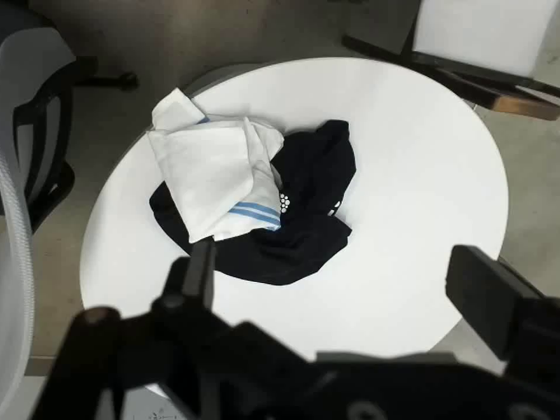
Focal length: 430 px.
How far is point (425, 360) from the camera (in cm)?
10.1
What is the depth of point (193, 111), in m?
0.691
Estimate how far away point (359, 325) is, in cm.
100.8
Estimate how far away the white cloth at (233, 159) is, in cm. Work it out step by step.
True size: about 20.8 cm
Edge pixels: (158, 174), (279, 150)
Size in pixels = sqrt((279 - 158)^2 + (174 - 150)^2) = 123 px
Distance from the camera = focal length * true size / size in pixels = 430 * 20.8 / 123 = 72.7 cm
